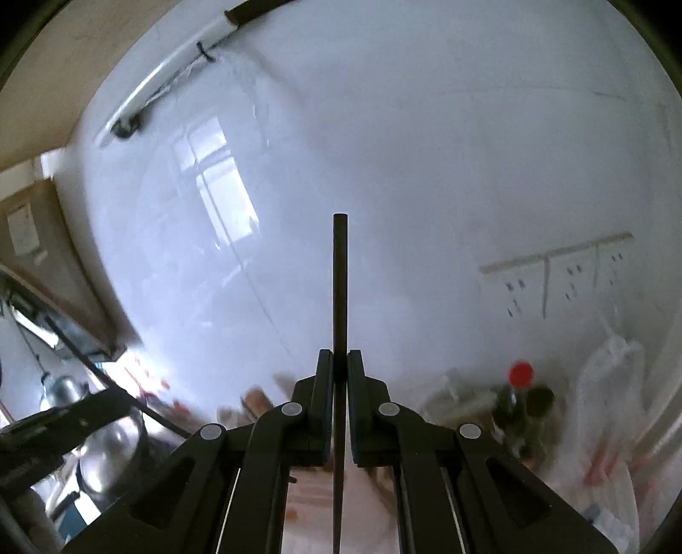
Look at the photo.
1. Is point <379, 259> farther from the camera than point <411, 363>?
No.
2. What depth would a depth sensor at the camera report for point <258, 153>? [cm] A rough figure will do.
25 centimetres.
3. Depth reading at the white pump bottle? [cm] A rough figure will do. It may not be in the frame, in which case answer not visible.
not visible
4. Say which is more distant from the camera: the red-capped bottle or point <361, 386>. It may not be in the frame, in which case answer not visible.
The red-capped bottle.
